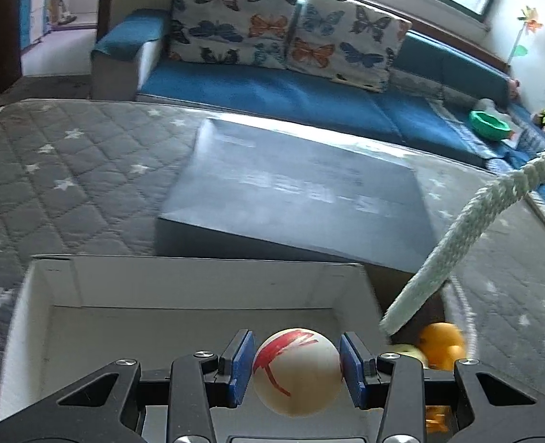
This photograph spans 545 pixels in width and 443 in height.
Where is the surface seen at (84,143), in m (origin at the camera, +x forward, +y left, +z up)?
(0.453, 0.268, 0.115)

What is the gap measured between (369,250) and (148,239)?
220 millimetres

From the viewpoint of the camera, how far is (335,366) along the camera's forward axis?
4.64 inches

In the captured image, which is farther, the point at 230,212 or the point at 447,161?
the point at 447,161

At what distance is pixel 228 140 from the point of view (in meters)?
0.393

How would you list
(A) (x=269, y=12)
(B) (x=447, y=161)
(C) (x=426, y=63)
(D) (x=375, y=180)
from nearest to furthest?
(D) (x=375, y=180), (B) (x=447, y=161), (A) (x=269, y=12), (C) (x=426, y=63)

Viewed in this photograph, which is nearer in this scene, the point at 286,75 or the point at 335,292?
the point at 335,292

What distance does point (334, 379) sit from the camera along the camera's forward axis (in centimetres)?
11.6

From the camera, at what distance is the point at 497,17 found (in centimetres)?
226.1

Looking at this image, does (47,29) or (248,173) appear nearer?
(248,173)

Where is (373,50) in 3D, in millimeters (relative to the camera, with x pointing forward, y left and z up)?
(1767, -538, 955)

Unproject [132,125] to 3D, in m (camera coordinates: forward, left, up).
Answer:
(0.505, 0.214, 0.149)

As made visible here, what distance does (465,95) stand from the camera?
80.76 inches

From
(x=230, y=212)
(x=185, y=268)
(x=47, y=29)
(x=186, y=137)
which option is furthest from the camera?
(x=47, y=29)

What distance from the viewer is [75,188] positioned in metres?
0.386

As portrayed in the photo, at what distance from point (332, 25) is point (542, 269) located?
1638 millimetres

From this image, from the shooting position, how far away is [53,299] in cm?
26.4

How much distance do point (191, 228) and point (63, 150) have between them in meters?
0.290

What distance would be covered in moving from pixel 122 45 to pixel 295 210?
3.817 ft

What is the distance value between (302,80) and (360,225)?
4.924ft

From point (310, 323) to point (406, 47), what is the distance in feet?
6.787

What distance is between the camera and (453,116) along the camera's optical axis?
6.371 feet

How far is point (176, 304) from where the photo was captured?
0.976ft
